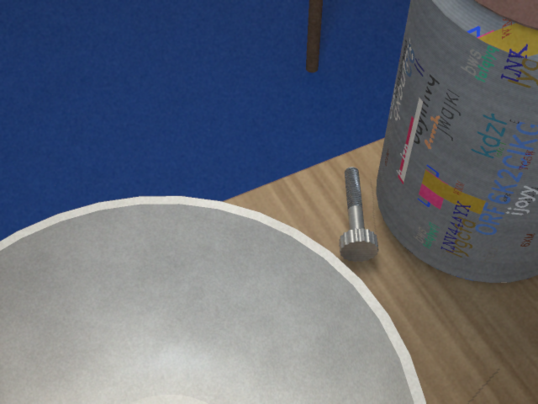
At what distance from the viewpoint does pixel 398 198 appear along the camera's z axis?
0.245 m

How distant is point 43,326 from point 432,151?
5.30 inches

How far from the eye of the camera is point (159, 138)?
1396mm

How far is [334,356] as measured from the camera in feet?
0.672

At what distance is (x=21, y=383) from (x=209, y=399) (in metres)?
0.059

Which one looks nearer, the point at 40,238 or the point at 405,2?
the point at 40,238

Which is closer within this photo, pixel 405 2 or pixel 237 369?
pixel 237 369

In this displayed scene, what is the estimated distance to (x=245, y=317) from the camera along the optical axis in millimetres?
223

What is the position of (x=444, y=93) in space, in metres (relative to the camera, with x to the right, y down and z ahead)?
(0.050, -0.031, 0.195)

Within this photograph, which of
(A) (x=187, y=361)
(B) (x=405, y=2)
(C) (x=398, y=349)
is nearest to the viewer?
(C) (x=398, y=349)

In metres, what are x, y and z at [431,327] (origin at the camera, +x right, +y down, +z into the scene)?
(0.058, 0.045, 0.243)

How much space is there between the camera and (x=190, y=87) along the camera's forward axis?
1489 millimetres

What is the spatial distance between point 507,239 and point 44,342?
154mm

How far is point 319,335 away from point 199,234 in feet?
0.160

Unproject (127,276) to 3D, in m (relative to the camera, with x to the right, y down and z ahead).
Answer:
(-0.046, 0.024, 0.223)

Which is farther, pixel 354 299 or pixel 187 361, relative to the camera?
pixel 187 361

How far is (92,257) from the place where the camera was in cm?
21.7

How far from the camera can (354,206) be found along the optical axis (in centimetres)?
26.3

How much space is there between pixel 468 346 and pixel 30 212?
1.166 meters

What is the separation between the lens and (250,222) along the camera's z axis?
0.207 metres

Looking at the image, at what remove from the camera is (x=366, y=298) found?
0.189 m

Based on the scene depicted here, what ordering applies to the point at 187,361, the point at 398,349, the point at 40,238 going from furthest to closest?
1. the point at 187,361
2. the point at 40,238
3. the point at 398,349

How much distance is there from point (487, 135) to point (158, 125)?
126.6cm
